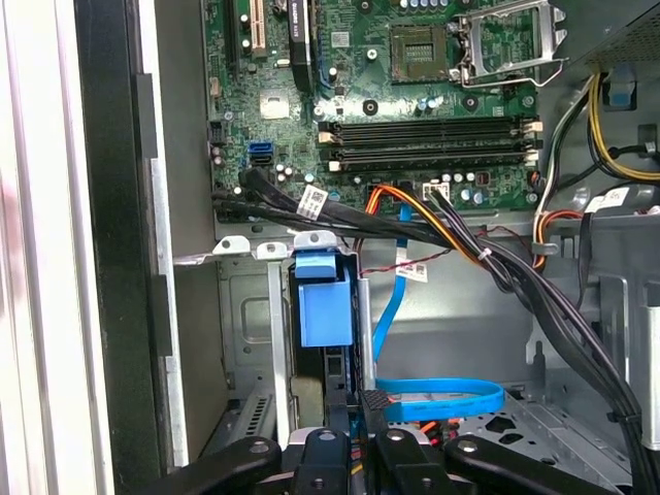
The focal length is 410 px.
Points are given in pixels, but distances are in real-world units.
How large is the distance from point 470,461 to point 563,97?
0.307m

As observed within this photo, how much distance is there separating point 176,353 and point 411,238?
0.156 meters

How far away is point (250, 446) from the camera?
4.31 inches

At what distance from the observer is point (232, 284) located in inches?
12.68

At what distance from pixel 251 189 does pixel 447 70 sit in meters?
0.171

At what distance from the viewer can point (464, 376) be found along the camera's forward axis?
33.1 centimetres

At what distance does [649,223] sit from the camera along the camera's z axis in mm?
203

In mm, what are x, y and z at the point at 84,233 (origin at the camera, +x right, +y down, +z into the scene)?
(-90, -7, 151)

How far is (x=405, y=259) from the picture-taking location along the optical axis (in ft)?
0.863

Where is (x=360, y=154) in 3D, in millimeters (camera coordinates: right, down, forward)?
(24, -70, 293)

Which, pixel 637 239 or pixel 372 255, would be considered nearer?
pixel 637 239

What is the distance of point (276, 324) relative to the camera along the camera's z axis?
0.562ft

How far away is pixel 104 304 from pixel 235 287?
172mm

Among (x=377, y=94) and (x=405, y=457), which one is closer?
(x=405, y=457)

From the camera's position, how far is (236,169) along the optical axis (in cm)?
30.3

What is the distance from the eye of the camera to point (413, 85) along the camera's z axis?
11.94 inches

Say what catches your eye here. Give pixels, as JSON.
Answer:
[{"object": "flat blue cable", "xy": [446, 409]}]

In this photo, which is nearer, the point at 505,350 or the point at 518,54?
the point at 518,54
